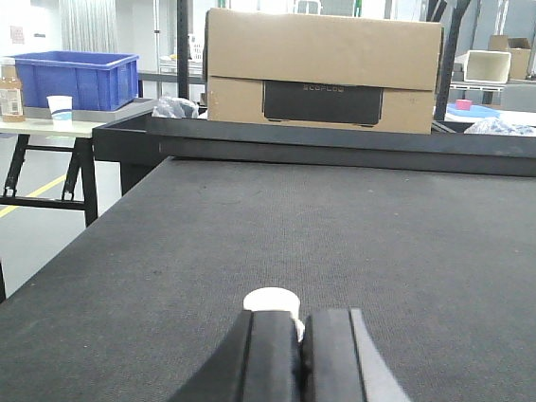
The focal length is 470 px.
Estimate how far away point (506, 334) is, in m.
0.41
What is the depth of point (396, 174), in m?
0.91
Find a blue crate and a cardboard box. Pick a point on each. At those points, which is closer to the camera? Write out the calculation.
Blue crate: pixel (81, 78), depth ≈ 141.2 cm
Cardboard box: pixel (323, 70), depth ≈ 92.0 cm
Depths: 92.0 < 141.2
Answer: cardboard box
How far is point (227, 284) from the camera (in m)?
0.47
